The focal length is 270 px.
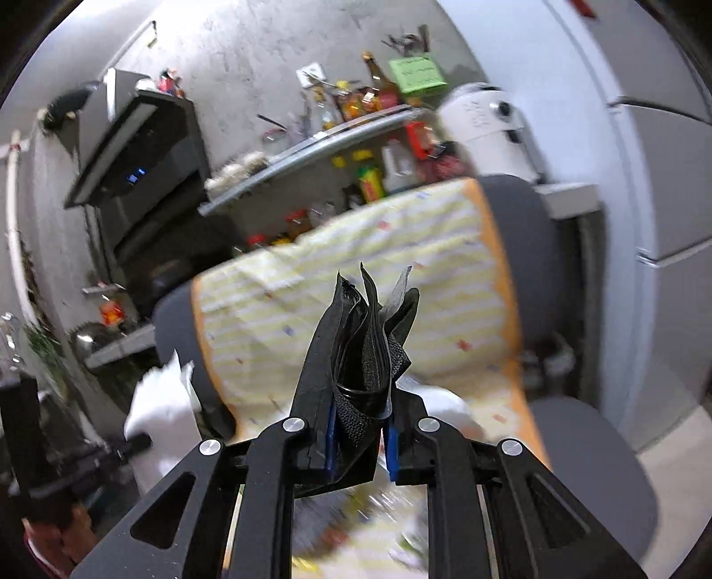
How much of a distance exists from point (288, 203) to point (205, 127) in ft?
1.774

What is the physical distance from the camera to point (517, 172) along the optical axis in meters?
0.517

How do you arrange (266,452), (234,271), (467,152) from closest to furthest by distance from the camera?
1. (266,452)
2. (234,271)
3. (467,152)

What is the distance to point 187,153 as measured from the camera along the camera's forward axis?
2.703 ft

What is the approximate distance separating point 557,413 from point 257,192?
3.409ft

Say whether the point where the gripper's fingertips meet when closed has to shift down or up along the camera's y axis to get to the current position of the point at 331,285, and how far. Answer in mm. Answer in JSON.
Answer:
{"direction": "up", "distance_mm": 65}

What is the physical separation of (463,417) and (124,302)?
178.5cm

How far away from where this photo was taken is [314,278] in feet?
1.396

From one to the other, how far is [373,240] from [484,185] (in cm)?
19.7

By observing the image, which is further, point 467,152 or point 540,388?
point 467,152

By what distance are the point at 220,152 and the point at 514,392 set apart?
118.1 cm

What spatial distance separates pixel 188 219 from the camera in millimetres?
926

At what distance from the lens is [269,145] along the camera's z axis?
0.757 metres

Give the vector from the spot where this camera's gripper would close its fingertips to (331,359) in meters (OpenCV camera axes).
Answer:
(-0.012, -0.015, -0.021)

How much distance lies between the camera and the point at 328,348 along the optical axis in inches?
4.44

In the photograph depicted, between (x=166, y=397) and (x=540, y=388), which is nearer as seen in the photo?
(x=166, y=397)

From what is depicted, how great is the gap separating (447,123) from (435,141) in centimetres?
10.2

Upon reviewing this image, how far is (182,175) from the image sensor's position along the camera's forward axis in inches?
33.84

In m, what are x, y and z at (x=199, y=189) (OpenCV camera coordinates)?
(-0.620, -0.444, 0.871)

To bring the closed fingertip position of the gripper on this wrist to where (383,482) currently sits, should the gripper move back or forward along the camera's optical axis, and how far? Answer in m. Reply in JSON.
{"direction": "forward", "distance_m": 0.175}

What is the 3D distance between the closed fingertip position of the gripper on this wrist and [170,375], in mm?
211

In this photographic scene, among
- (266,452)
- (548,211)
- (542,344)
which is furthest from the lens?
(542,344)

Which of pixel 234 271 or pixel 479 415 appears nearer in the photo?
pixel 479 415

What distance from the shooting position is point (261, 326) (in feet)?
1.542

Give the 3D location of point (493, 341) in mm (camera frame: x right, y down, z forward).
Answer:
(202, 56, 375)

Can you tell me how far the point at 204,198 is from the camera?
0.880 meters

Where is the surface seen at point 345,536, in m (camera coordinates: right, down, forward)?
(-0.016, 0.279, 0.242)
